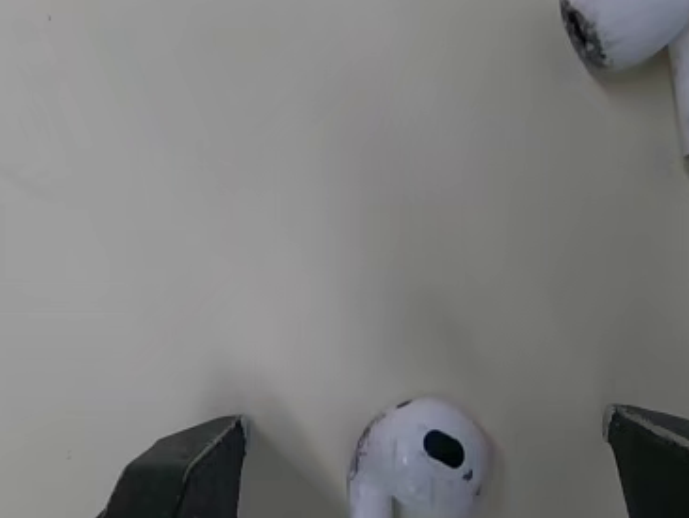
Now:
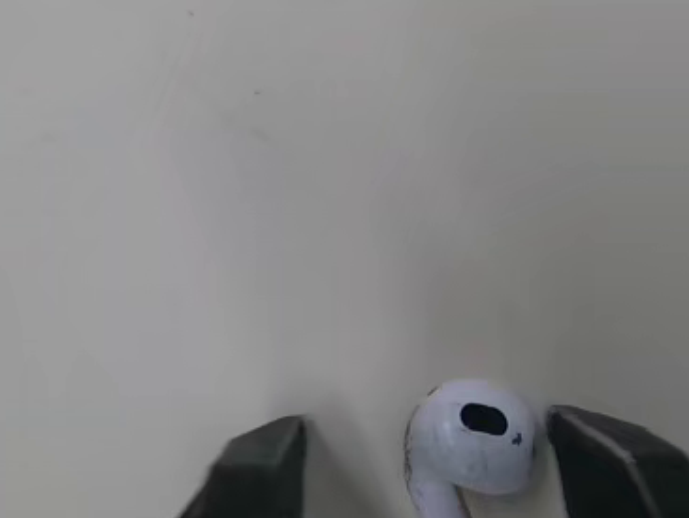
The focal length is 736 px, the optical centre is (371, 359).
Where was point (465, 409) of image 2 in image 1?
moved
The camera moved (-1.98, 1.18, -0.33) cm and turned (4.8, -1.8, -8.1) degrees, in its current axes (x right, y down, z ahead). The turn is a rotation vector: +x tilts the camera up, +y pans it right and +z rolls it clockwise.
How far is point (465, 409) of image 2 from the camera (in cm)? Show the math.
Same point in image 1: it moved, so can't triangulate
Estimated depth ≈ 9.8 cm
